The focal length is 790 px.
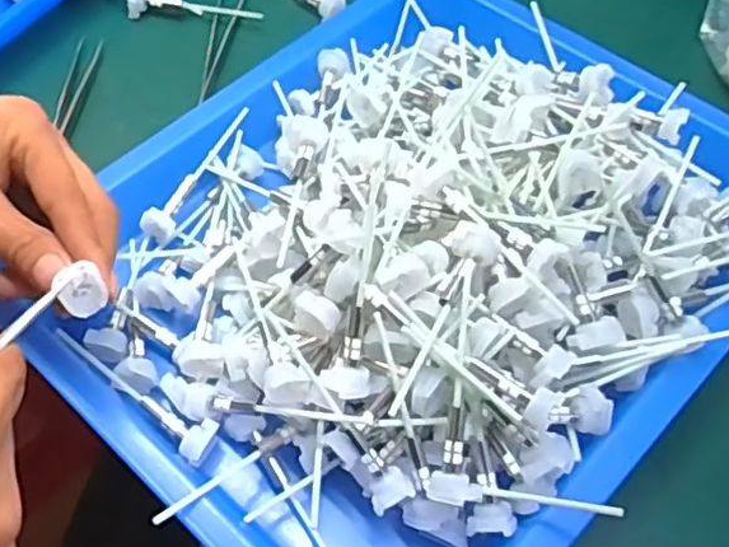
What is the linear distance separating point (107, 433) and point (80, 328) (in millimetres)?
63

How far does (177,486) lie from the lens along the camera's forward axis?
11.23 inches

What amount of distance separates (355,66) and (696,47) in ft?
0.723

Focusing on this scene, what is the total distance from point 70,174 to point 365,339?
12.8 cm

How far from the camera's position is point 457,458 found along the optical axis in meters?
0.292

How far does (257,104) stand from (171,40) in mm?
109

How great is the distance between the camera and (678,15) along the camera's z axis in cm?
53.4

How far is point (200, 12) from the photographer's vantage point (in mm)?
494

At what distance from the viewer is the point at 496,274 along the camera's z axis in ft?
1.060

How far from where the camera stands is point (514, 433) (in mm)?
300

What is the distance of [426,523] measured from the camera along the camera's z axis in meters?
0.298

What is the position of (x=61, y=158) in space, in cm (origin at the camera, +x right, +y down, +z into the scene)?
(-11.5, -4.3, 29.2)

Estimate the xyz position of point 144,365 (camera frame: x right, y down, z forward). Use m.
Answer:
(-0.096, 0.040, 0.334)

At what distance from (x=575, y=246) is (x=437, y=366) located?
8.4cm

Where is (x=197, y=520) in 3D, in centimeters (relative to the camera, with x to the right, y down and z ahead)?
(-6.2, 9.1, 28.2)

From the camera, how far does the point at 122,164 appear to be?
0.383 metres

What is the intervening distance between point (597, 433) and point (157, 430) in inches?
6.92

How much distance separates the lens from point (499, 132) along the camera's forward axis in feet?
1.205
